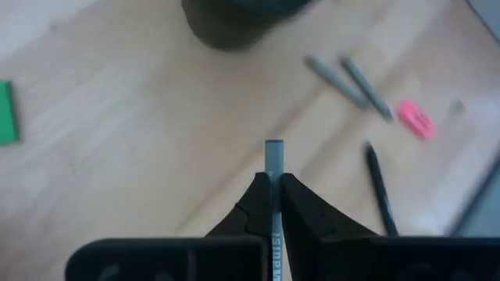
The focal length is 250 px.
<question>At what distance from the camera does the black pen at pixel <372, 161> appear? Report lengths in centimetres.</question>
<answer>27.2 centimetres</answer>
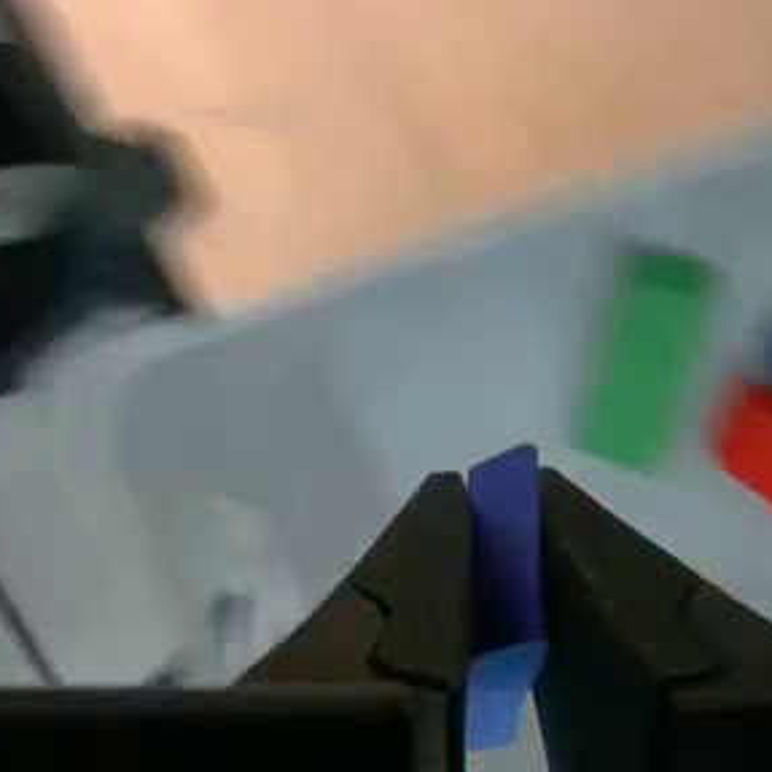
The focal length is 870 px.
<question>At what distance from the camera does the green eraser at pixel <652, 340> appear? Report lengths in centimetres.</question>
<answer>18.9 centimetres</answer>
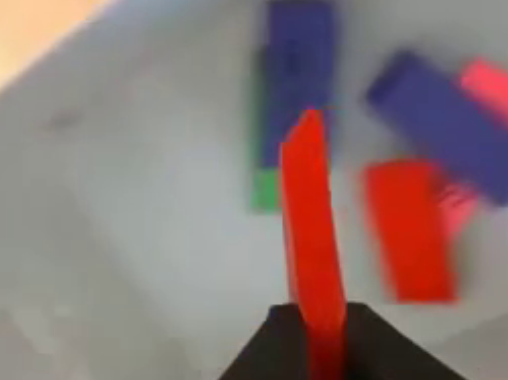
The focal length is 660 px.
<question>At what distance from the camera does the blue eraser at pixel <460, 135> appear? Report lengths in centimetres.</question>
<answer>17.9 centimetres</answer>
